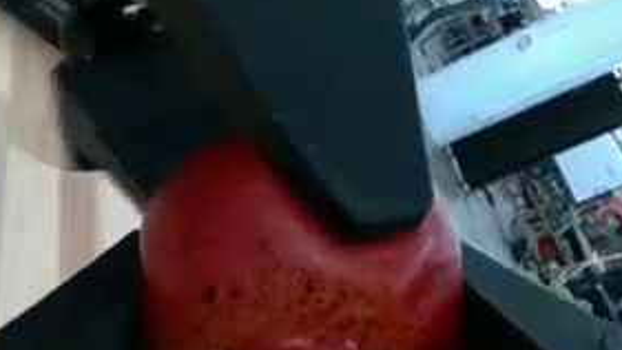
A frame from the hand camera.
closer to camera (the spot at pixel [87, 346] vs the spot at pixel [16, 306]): the spot at pixel [87, 346]
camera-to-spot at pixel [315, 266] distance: 7.8 cm
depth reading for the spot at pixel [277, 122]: 7.6 cm
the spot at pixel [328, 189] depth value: 7.7 cm
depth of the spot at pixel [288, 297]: 7.7 cm
